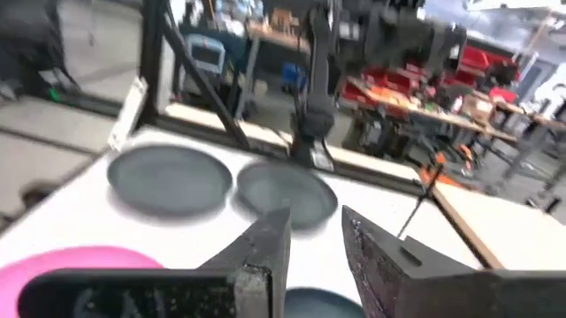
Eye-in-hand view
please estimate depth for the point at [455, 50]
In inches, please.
14.0
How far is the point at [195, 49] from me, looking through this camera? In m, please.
2.234
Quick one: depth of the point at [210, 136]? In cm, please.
63.4
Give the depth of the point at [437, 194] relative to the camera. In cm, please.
40.5
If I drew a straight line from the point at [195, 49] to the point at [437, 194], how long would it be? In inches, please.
88.3
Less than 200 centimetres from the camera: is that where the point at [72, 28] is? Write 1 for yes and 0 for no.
0
